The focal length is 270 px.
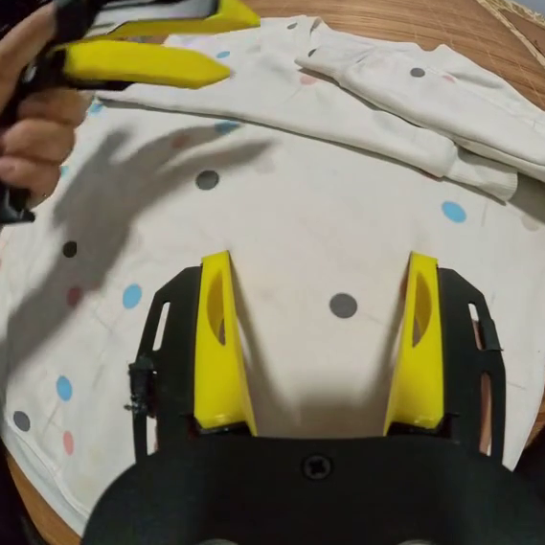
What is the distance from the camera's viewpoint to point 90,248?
263 mm

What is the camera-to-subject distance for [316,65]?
308mm

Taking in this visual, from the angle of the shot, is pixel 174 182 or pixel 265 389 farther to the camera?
pixel 174 182

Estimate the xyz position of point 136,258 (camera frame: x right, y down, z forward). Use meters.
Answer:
(-0.135, -0.013, 0.249)

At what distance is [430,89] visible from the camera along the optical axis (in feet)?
0.840

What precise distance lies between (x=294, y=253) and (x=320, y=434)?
0.146 metres

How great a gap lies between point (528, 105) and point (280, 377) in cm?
52.5

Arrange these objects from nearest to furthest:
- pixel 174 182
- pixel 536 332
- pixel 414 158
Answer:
pixel 536 332
pixel 414 158
pixel 174 182

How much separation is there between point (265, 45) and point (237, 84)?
124mm

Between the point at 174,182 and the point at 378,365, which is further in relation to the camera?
the point at 174,182

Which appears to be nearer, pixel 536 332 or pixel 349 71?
pixel 536 332

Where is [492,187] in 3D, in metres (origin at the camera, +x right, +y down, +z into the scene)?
(0.222, -0.089, 0.201)

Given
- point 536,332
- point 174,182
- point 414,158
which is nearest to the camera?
point 536,332

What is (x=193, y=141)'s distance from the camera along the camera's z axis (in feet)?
0.984

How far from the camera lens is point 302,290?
0.214 meters

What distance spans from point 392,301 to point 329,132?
0.192 meters

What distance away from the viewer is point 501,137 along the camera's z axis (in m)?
0.192

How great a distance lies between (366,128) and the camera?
0.256 metres

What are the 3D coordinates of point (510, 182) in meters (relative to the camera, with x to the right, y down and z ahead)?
(0.242, -0.094, 0.191)

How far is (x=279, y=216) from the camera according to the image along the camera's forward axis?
241 millimetres

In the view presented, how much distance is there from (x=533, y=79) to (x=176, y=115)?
0.696 meters

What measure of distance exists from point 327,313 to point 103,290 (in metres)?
0.215

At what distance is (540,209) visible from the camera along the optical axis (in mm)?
190
